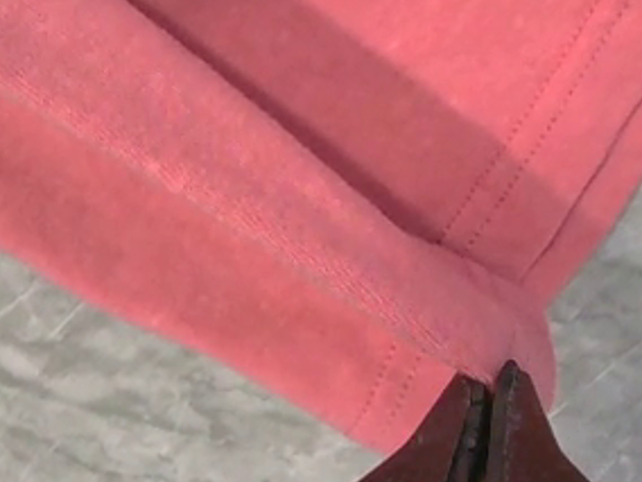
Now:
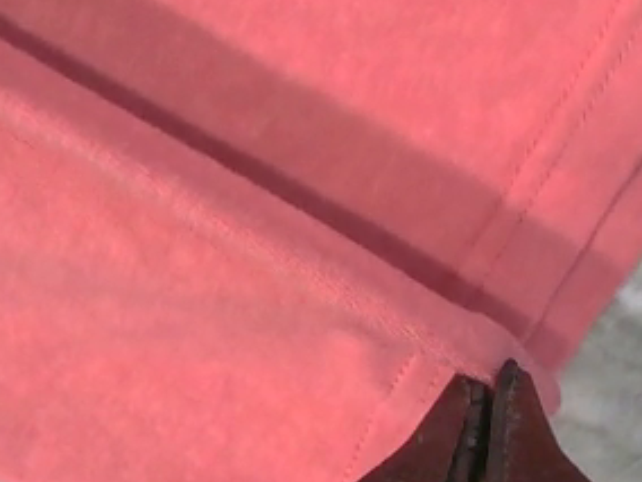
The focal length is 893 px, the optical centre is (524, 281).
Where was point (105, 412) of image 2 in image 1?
[185, 238]
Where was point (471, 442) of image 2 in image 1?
on the gripper
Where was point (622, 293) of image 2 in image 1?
out of view
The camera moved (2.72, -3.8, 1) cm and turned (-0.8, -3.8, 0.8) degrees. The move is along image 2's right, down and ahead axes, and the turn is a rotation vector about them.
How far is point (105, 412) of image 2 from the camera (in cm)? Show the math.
Same point in image 1: (185, 238)
Lens distortion: small
Corrected for the turn = (185, 238) rotated by (0.8, 3.8, -0.8) degrees = (250, 231)
Shift in y = 231 − 412 = -181 px
Pixels from centre = 231 − 281 = -50 px
Depth = (focal length × move down − pixels from centre × move ahead) / shift = (893 × (-3.8) − (-50) × 1) / (-181) = (-3393.4 − (-50)) / (-181) = -3343.4 / (-181) = 18.5 cm
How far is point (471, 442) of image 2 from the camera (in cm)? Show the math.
Same point in image 1: it moves with the camera, so can't triangulate
Depth ≈ 11.1 cm
